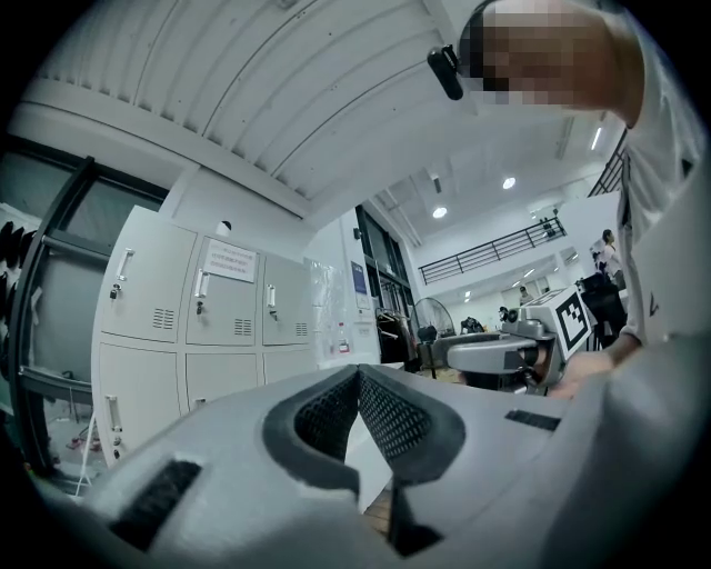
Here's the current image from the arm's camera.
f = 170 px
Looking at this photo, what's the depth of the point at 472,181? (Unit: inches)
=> about 161 inches
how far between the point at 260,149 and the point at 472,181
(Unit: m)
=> about 5.68 metres
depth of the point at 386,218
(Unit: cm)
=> about 483 centimetres
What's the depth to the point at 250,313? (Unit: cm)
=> about 62 centimetres
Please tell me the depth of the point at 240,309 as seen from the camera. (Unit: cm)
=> about 59 centimetres
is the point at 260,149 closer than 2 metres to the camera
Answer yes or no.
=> yes
